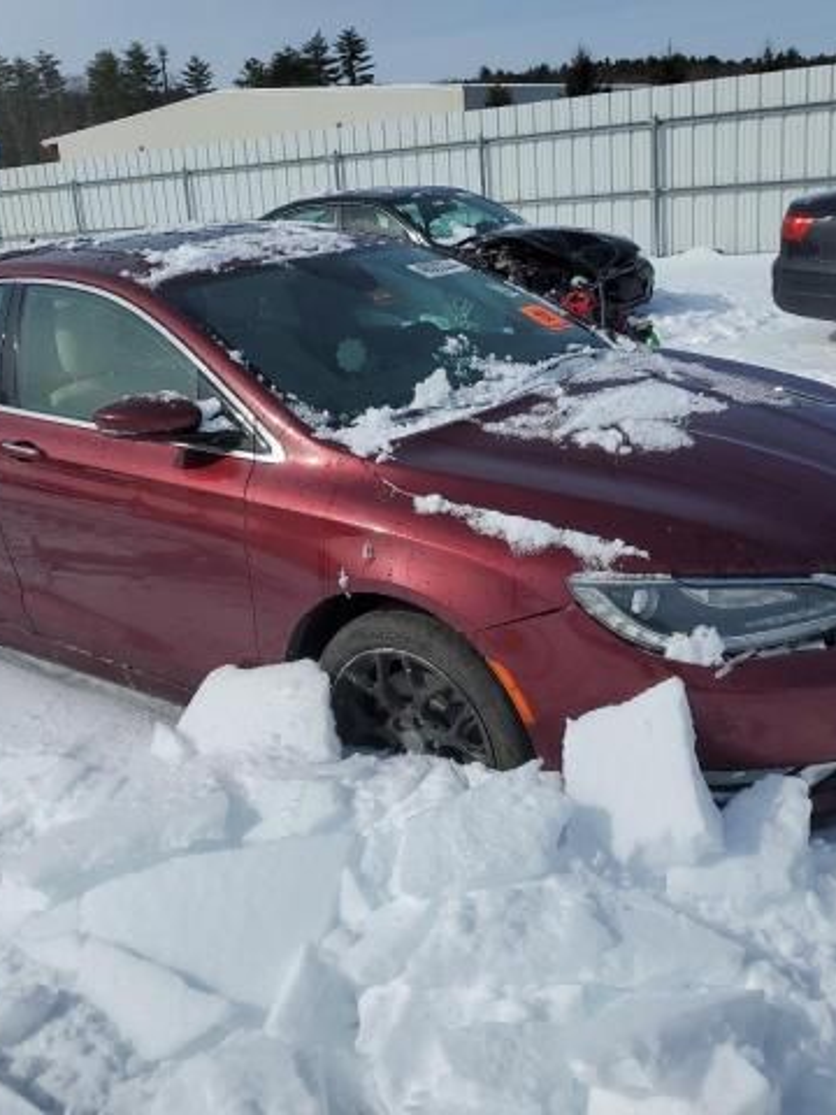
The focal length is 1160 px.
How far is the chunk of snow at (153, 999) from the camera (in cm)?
243.0
